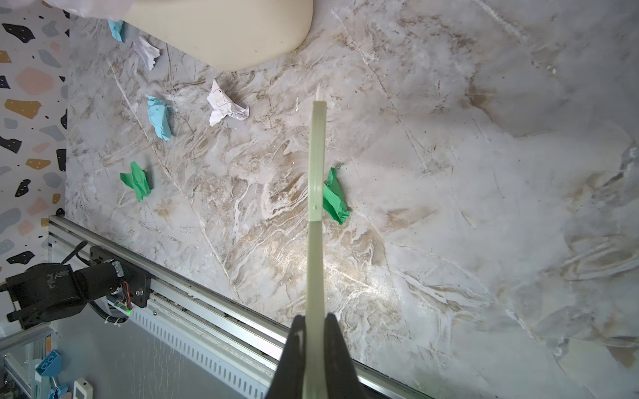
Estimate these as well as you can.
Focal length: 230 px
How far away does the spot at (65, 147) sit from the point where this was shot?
59.0 centimeters

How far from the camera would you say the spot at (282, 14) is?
24.8 centimeters

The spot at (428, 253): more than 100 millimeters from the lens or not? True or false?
true

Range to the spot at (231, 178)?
36.6 centimeters

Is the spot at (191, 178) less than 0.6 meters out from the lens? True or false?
true

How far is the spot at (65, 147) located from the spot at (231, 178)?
59.1 centimeters

